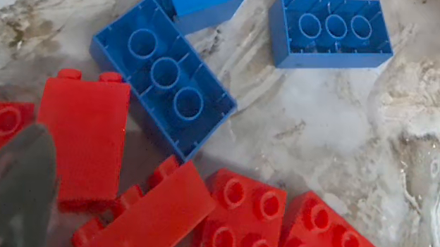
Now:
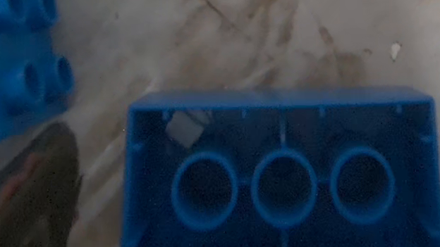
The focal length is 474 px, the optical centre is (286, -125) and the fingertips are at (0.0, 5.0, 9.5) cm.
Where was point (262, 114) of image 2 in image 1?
[325, 1]
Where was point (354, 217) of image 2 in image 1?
[360, 38]
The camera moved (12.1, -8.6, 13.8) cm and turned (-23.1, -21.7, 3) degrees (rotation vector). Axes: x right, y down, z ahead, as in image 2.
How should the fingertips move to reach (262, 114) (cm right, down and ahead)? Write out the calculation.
In image 1: (325, 1)
Lens distortion: small
Corrected for the turn = (325, 1) rotated by (23.1, 21.7, -3) degrees = (522, -200)
Parallax in y = -200 - 114 = -314 px
Pixels from centre = -200 - (-125) = -75 px
Depth = (focal length * move down - pixels from centre * move ahead) / parallax = (474 * (-8.6) - (-75) * 13.8) / (-314) = (-4076.4 - (-1035)) / (-314) = -3041.4 / (-314) = 9.7 cm
Right of the camera: about -0.5 cm
Down from the camera: about 4.6 cm
Offset = (right, down, depth) - fingertips = (-0.5, 4.6, 9.7) - (0.0, 5.0, 9.5) = (-0.5, -0.4, 0.2) cm
Would closing now pinch that exact spot? yes
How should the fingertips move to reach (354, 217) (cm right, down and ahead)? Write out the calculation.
In image 1: (360, 38)
Lens distortion: small
Corrected for the turn = (360, 38) rotated by (23.1, 21.7, -3) degrees = (562, -162)
Parallax in y = -162 - 217 = -379 px
Pixels from centre = -162 - (-125) = -37 px
Depth = (focal length * move down - pixels from centre * move ahead) / parallax = (474 * (-8.6) - (-37) * 13.8) / (-379) = (-4076.4 - (-510.6)) / (-379) = -3565.8 / (-379) = 9.4 cm
Right of the camera: about 1.3 cm
Down from the camera: about 6.4 cm
Offset = (right, down, depth) - fingertips = (1.3, 6.4, 9.4) - (0.0, 5.0, 9.5) = (1.3, 1.4, -0.1) cm
Would closing now pinch that exact spot? maybe
